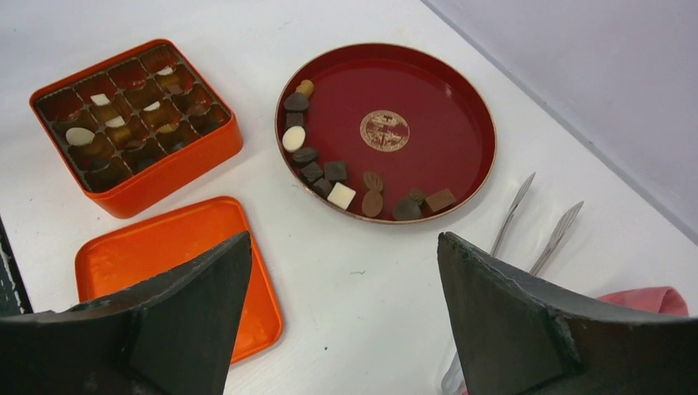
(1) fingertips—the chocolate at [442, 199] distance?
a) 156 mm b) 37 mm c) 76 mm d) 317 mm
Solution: d)
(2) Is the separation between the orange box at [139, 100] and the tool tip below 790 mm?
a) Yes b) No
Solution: a)
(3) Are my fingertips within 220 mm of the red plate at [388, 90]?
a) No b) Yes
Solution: a)
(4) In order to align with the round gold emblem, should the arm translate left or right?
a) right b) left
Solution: a)
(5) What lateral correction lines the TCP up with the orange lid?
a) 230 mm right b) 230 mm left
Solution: b)
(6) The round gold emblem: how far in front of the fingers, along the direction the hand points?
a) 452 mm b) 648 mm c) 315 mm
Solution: c)
